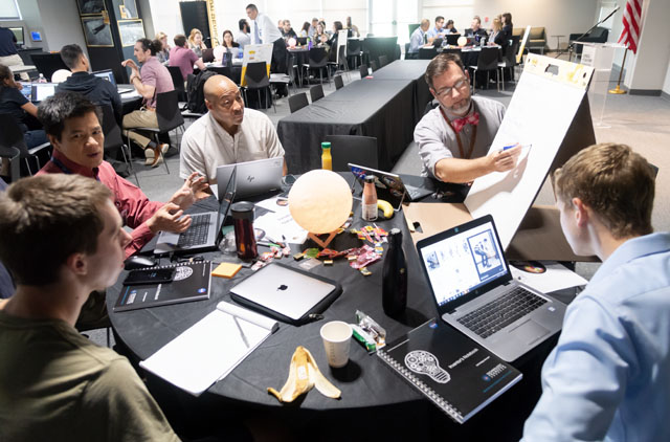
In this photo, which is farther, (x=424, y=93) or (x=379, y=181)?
(x=424, y=93)

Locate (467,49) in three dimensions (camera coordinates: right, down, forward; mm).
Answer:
(2751, -3555, 8547)

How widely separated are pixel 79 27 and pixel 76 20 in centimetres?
16

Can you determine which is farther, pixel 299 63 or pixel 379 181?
pixel 299 63

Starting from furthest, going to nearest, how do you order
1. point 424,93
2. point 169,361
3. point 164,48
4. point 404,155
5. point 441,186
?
1. point 164,48
2. point 424,93
3. point 404,155
4. point 441,186
5. point 169,361

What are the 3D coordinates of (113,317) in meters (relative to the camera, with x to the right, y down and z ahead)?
(-0.72, 0.31, 1.34)

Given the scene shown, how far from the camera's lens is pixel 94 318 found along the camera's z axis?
1773mm

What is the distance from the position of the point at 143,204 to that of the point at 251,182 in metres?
0.60

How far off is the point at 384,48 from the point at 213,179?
386 inches

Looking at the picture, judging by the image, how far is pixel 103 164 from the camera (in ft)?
7.07

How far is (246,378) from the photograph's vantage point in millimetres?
1088

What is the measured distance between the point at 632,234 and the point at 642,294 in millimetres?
228

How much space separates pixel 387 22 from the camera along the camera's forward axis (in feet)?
47.7

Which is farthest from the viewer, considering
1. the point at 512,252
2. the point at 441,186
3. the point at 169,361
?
the point at 441,186

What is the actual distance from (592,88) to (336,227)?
5661 mm

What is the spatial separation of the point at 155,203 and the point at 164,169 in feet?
9.87

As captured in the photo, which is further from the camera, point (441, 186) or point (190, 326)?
point (441, 186)

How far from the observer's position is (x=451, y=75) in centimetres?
222

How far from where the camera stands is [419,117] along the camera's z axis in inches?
254

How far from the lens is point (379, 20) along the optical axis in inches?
572

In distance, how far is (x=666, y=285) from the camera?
79 cm

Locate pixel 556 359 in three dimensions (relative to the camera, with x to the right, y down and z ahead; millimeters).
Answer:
(460, 288, 854)

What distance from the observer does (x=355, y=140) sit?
290 centimetres
